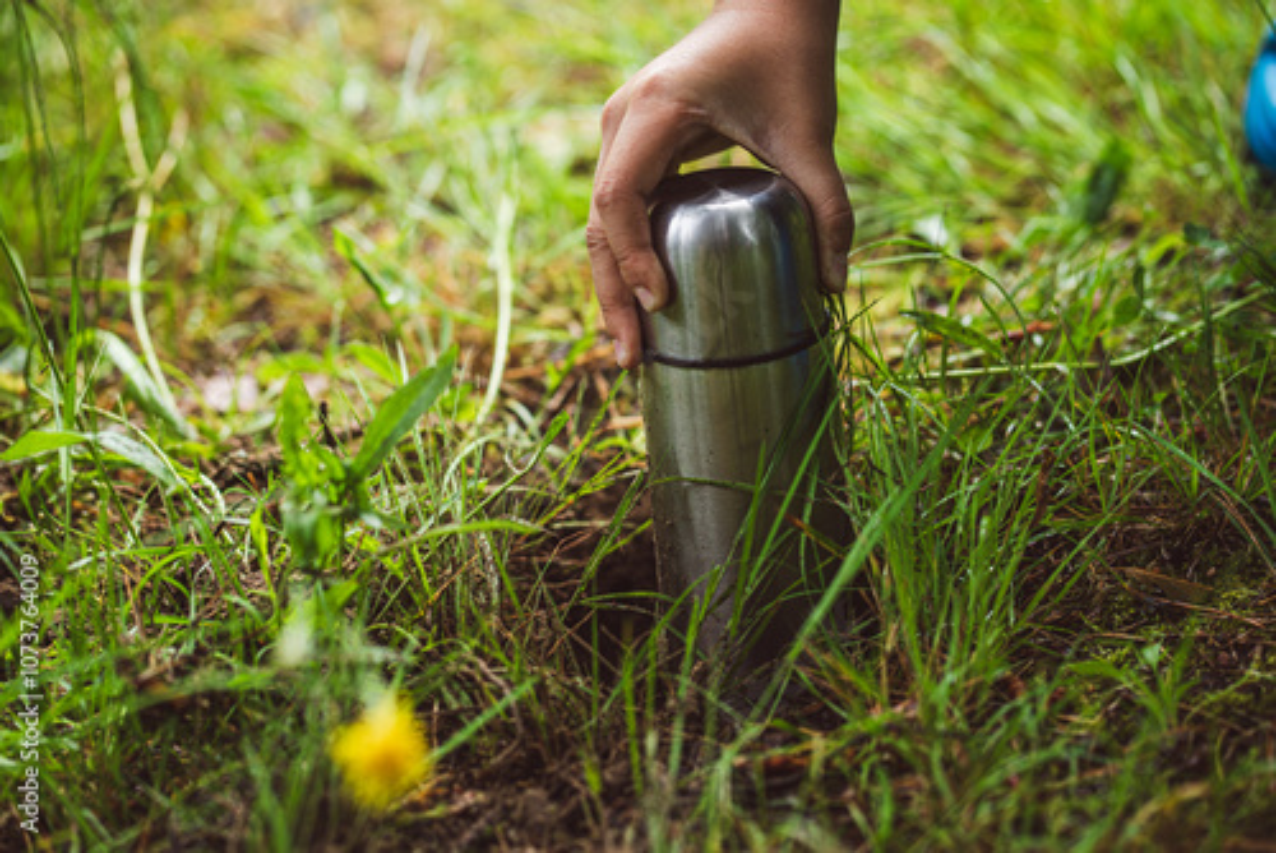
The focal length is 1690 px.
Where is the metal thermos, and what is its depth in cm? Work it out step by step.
Location: (738, 415)
Endpoints: (733, 169), (749, 665)
Size in pixels = √((749 − 733)² + (665 − 169)²) = 496 px
Physical size ≈ 17.4 cm
Depth = focal length × physical size ÷ size in pixels = 1690 × 17.4 ÷ 496 = 59.3 cm
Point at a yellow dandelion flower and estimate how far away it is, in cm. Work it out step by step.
Location: (381, 754)
Endpoints: (366, 805), (396, 695)
Size in pixels = √((396 − 366)² + (805 − 695)²) = 114 px
Physical size ≈ 3.4 cm
Depth = focal length × physical size ÷ size in pixels = 1690 × 3.4 ÷ 114 = 50.4 cm
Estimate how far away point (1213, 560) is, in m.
0.624
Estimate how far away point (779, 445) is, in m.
0.598
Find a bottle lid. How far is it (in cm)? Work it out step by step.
Location: (733, 269)
Endpoints: (733, 366), (736, 169)
Size in pixels = √((736 − 733)² + (366 − 169)²) = 197 px
Physical size ≈ 6.7 cm
Depth = focal length × physical size ÷ size in pixels = 1690 × 6.7 ÷ 197 = 57.5 cm
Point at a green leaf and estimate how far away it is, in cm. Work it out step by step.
Location: (401, 415)
Endpoints: (353, 478), (455, 348)
Size in pixels = √((455 − 353)² + (478 − 348)²) = 165 px
Physical size ≈ 5.6 cm
Depth = focal length × physical size ÷ size in pixels = 1690 × 5.6 ÷ 165 = 57.4 cm
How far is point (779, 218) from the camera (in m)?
0.568
